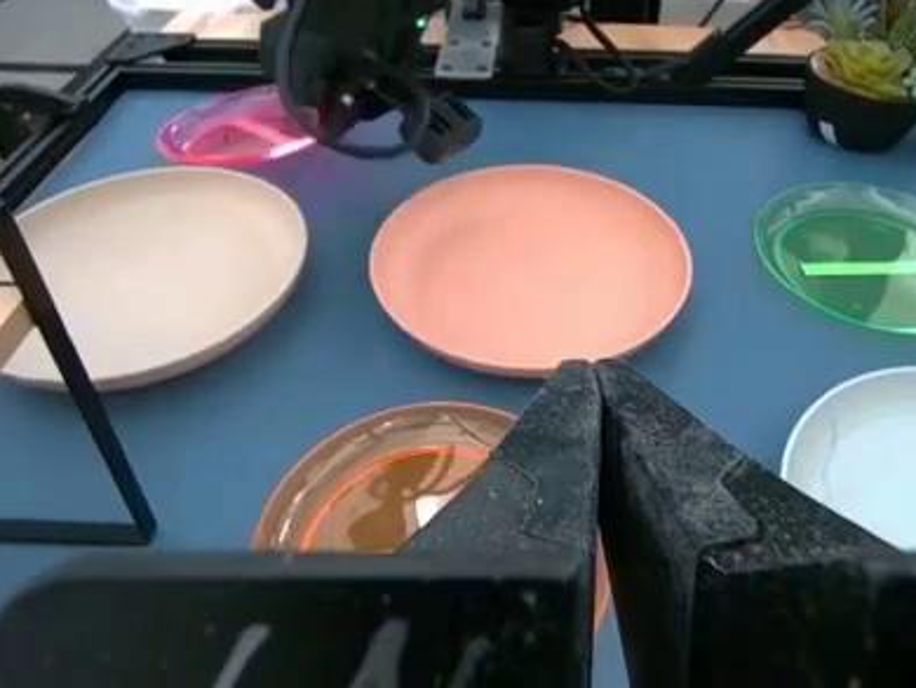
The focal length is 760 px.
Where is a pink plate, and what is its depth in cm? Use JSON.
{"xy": [531, 257], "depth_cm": 49.8}
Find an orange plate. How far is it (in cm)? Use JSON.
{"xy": [386, 473], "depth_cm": 37.1}
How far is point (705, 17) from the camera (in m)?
0.895
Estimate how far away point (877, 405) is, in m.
0.392
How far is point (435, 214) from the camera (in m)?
0.513
